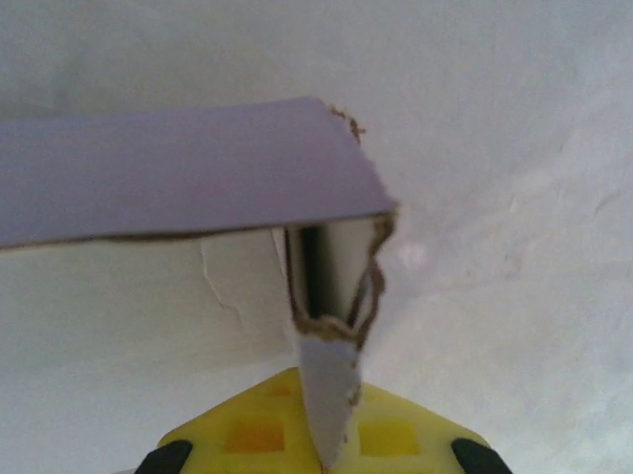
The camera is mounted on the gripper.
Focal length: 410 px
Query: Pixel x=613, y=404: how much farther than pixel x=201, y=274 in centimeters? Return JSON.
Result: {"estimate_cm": 7.0}
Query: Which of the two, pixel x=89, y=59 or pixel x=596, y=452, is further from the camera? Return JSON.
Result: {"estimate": "pixel x=596, y=452"}
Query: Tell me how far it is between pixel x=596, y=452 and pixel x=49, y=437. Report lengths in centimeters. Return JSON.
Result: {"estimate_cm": 23.4}
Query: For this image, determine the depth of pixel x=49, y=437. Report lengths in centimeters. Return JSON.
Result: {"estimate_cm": 12.6}
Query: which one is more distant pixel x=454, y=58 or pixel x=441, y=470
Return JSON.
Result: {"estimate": "pixel x=454, y=58"}
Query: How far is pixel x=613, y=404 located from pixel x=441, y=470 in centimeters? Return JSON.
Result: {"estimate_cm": 18.1}
